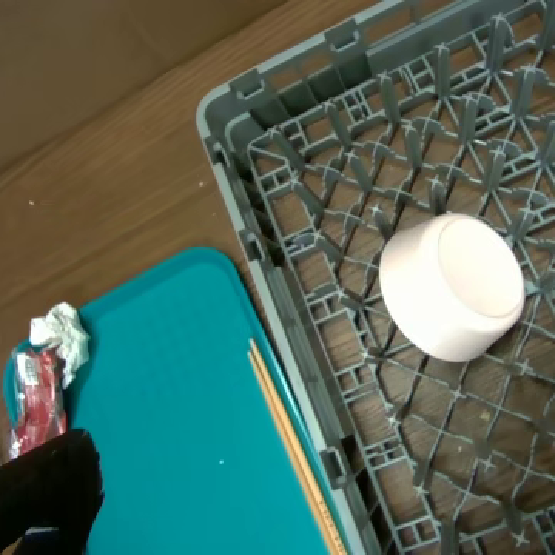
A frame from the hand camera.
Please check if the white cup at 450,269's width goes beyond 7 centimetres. Yes.
